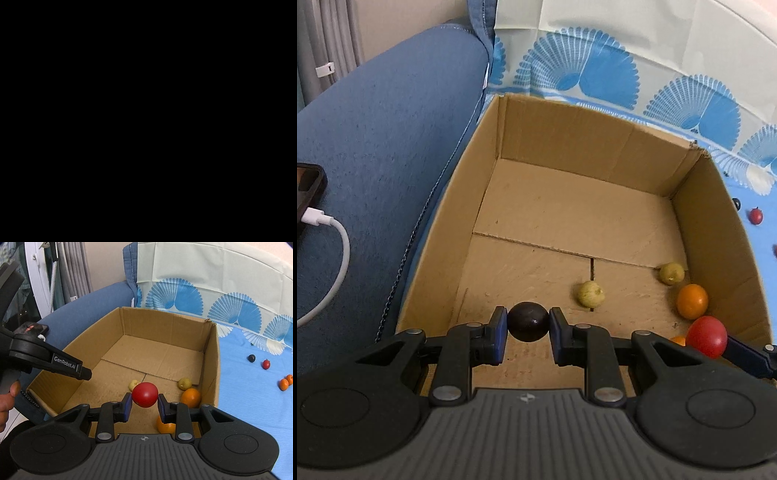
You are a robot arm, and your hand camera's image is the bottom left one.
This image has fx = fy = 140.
### Work out how far the blue cloth seen at (256, 406) is from the camera's viewpoint.
[A] 247 mm [B] 470 mm
[A] 247 mm

### The surface at (203, 312) and the blue cloth seen at (256, 406): distance?
[A] 438 mm [B] 633 mm [C] 914 mm
[A] 438 mm

### Report the depth value at the surface at (171, 335).
[A] 182 mm [B] 378 mm
[B] 378 mm

### How far does the dark plum seen at (251, 358) lie from the point of view of this shot?
[A] 347 mm [B] 87 mm [C] 174 mm [D] 43 mm
[A] 347 mm

